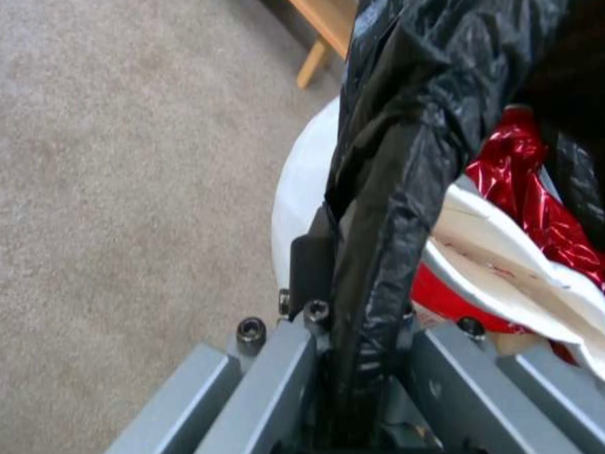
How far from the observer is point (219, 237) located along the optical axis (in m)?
0.62

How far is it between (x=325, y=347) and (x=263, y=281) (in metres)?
0.55

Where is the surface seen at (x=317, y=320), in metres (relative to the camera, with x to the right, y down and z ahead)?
(0.004, 0.020, 0.092)

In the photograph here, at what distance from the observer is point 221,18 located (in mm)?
898

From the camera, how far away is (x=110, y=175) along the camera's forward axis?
550mm

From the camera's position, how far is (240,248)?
631 millimetres

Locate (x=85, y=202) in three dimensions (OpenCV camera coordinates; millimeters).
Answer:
(-334, -29, 510)

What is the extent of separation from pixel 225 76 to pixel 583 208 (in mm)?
769

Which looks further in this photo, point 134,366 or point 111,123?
point 111,123

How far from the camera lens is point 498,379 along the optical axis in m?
0.07

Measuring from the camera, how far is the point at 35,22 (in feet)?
1.93

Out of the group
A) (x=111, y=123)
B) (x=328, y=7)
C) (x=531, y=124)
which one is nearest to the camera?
(x=531, y=124)

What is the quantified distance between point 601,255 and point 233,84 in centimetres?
77.5

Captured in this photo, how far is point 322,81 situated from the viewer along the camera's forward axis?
1.05 m

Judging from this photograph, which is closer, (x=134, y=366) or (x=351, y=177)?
(x=351, y=177)

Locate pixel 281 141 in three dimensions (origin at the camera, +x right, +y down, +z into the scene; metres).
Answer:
(-0.051, -0.161, 0.827)

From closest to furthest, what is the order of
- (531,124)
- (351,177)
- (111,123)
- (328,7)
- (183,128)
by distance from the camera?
(351,177) → (531,124) → (111,123) → (183,128) → (328,7)

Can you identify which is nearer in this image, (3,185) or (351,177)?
(351,177)

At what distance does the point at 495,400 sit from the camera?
0.07m

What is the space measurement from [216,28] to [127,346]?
65.9 centimetres

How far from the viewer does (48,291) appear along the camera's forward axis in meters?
0.43

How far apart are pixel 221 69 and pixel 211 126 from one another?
0.16m

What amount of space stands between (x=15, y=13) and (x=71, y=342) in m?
0.46
